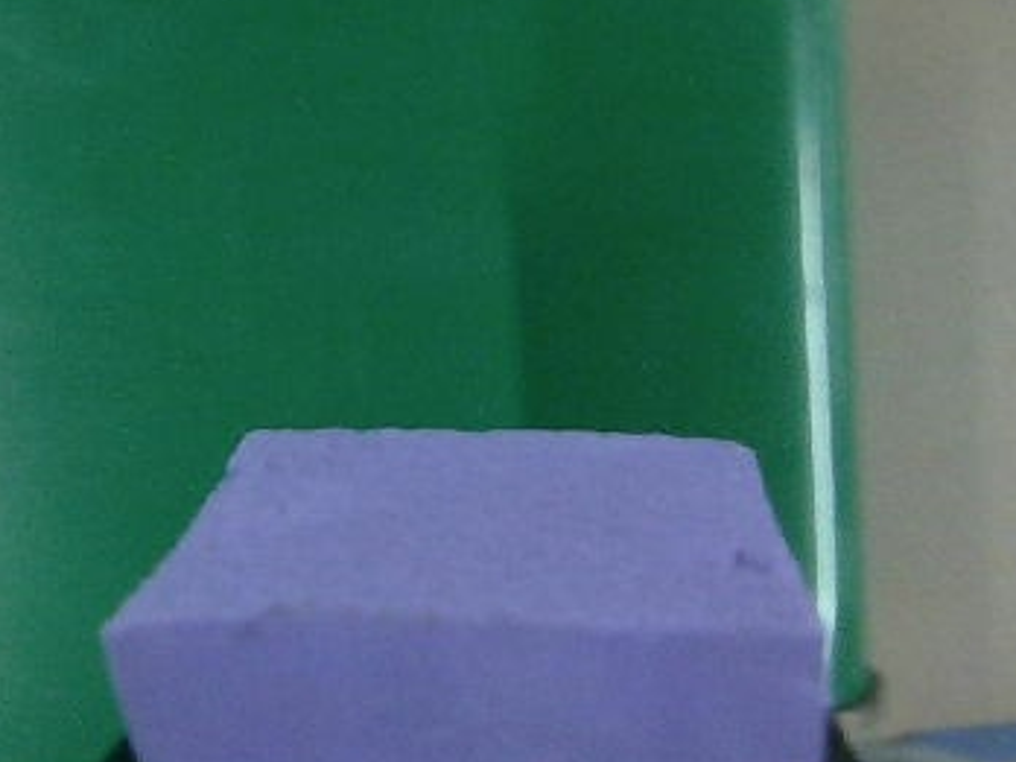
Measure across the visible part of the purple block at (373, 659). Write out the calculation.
True size ~ 6.3 cm
Edges: (109, 659), (821, 659)
Size in the image = 821 - 109 = 712 px
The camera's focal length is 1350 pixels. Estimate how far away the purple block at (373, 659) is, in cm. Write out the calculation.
Depth = focal length * true size / size in the image = 1350 * 6.3 / 712 = 11.9 cm
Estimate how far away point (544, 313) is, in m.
0.23
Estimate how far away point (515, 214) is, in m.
0.23
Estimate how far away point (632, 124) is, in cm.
22.6
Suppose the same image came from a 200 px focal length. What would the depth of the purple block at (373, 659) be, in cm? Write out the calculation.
Depth = focal length * true size / size in the image = 200 * 6.3 / 712 = 1.8 cm
